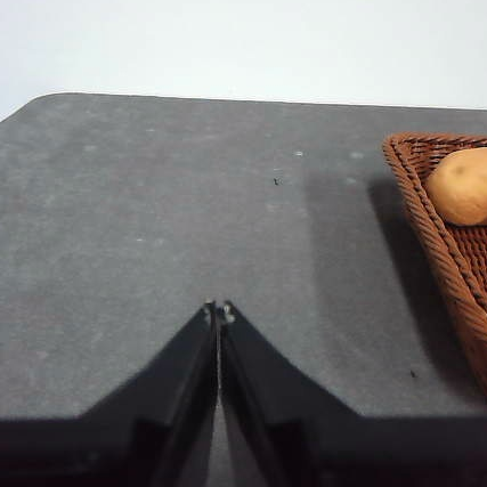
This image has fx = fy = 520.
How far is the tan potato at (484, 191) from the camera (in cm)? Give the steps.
True size ≈ 6.0 cm
Edges: (482, 147), (486, 223)
Size in the image = sqrt((486 - 482)^2 + (223 - 147)^2) = 76 px
Distance = focal length * true size / size in the image = 520 * 6.0 / 76 = 41.1 cm
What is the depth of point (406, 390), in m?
0.284
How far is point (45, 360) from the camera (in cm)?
29.3
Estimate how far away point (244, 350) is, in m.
0.102
